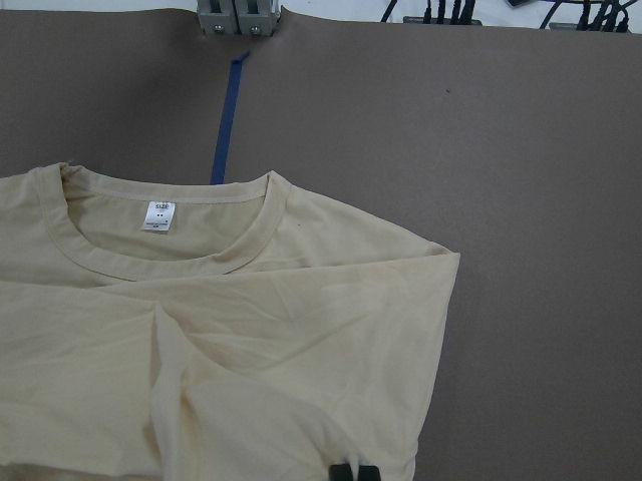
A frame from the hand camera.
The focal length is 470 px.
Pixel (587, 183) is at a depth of 36.5 cm.
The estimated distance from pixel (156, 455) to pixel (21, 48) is 37.9 cm.
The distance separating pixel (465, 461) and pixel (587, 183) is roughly 23.1 cm.
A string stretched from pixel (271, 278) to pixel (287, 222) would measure 4.5 cm.
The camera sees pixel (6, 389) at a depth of 30.2 cm.
